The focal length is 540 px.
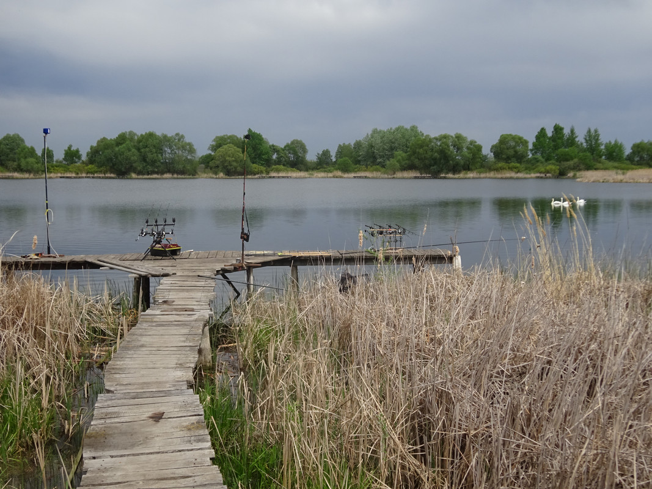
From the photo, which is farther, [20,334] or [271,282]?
[271,282]

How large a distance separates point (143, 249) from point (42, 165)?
51.6m

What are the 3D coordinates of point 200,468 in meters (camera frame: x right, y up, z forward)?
(-0.67, -1.19, 2.88)

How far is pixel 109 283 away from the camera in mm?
9375

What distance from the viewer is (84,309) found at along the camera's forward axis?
6246 mm

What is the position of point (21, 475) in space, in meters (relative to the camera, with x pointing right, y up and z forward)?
(-2.01, -1.53, 3.57)

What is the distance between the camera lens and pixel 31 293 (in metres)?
5.34

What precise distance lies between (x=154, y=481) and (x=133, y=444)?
0.45 m

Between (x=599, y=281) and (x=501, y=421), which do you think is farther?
(x=599, y=281)

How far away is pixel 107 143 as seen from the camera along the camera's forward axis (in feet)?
226

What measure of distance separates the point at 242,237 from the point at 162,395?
4221 mm

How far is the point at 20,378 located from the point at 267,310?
9.78ft

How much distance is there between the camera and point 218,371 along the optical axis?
18.4 ft

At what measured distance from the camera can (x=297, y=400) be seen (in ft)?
11.5

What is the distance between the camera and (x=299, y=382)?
3.58 metres

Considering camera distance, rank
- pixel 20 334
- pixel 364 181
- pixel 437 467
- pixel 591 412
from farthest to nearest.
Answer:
pixel 364 181
pixel 20 334
pixel 437 467
pixel 591 412

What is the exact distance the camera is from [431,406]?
10.6ft

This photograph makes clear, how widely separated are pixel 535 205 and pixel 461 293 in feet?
86.7

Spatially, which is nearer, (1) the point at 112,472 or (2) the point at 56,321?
(1) the point at 112,472

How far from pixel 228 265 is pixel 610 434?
21.3ft

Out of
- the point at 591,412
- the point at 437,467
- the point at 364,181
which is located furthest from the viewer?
the point at 364,181

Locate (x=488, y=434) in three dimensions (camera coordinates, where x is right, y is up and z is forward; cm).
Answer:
(87, -102, 290)

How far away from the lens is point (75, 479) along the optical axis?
3549 millimetres
